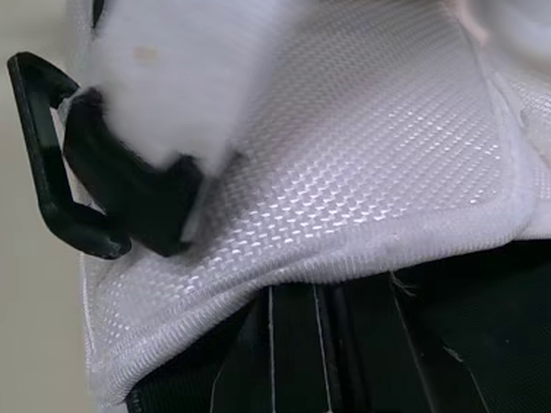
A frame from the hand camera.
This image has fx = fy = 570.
(1) Which has the larger depth value, the surface at (386, 66) or the surface at (355, 318)?
Solution: surface at (386, 66)
(2) please estimate depth for the surface at (434, 343)
Answer in centimetres. Leave out the unit.
Solution: 6.9
(3) which one is more distant the surface at (426, 26) or the surface at (412, 321)
Solution: surface at (426, 26)
(4) depth from camera for the surface at (114, 215)
Answer in centimetres. Leave out the unit.
Solution: 7.2
(5) distance from camera to the surface at (174, 85)? Answer in centimetres. Leave out the unit.
Solution: 7.2
(6) distance the surface at (412, 321) and the surface at (426, 26)
Answer in centimetres. Leave out the unit.
Solution: 5.9
